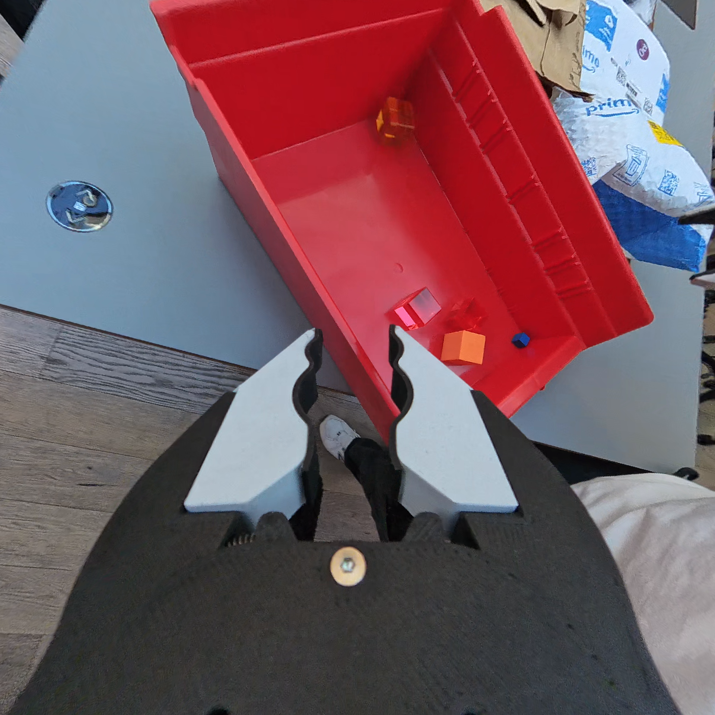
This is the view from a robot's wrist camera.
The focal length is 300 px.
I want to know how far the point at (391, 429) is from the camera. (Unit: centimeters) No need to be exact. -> ~8 centimeters
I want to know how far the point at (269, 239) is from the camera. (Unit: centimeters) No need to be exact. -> ~18 centimeters
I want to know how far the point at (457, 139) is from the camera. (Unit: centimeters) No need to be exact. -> ~26 centimeters
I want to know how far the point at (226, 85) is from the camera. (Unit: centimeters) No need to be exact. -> ~17 centimeters
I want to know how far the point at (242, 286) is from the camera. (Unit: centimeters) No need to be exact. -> ~23 centimeters
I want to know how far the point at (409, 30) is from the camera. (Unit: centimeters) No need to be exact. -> ~21 centimeters
